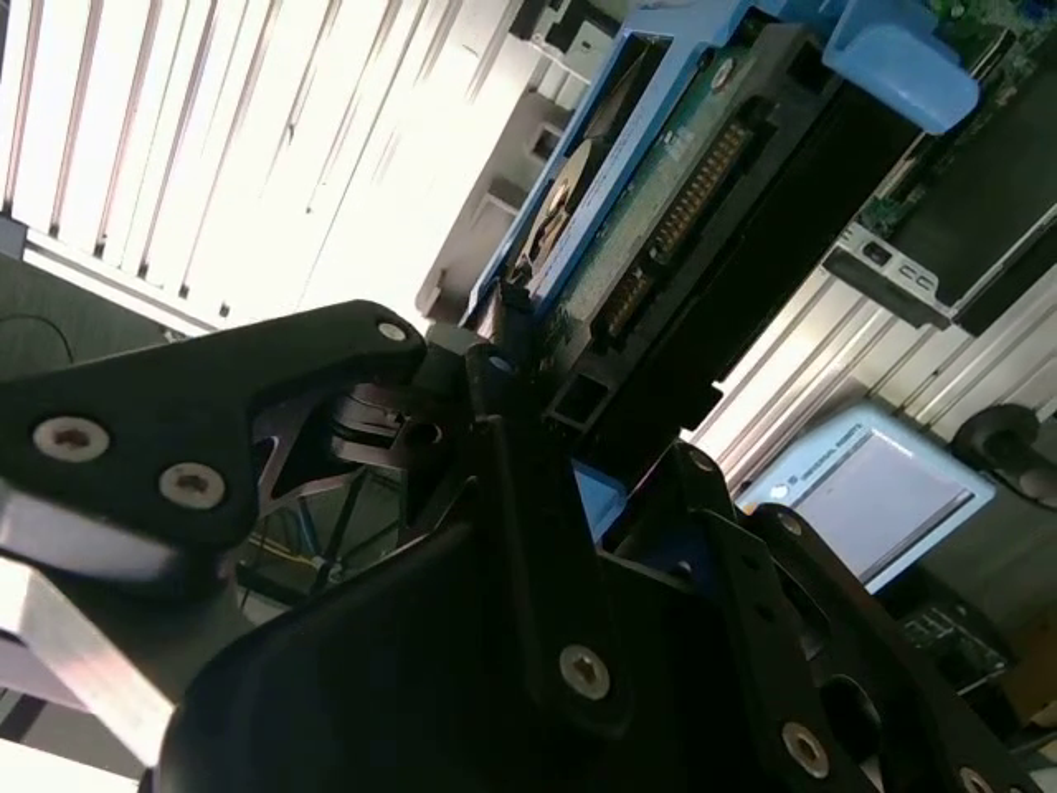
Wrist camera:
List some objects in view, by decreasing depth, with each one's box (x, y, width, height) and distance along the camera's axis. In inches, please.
blue framed display screen: [738, 405, 256, 186], 26.9 in
green circuit board: [859, 0, 198, 238], 16.6 in
green circuit board: [545, 46, 208, 298], 4.6 in

